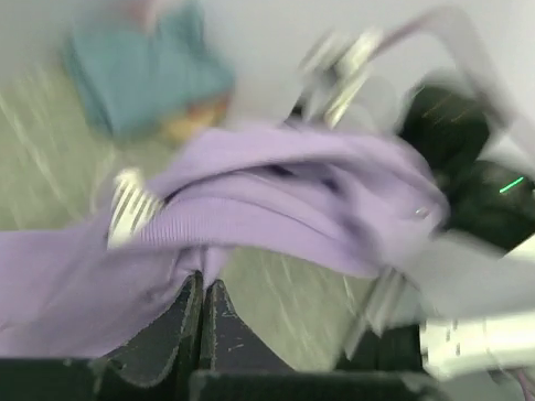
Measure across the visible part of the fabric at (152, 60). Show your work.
Physical size ≈ 25.6 cm
Edge pixels: (80, 92), (204, 39)
Size in the image = √((204 − 80)² + (92 − 39)²) = 135 px
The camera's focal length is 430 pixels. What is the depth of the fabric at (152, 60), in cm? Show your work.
Depth = focal length × physical size ÷ size in the image = 430 × 25.6 ÷ 135 = 81.5 cm
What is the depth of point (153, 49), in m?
0.786
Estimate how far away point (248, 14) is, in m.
0.780
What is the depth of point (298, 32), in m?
0.749
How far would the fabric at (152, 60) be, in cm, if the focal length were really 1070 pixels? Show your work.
Depth = focal length × physical size ÷ size in the image = 1070 × 25.6 ÷ 135 = 202.9 cm
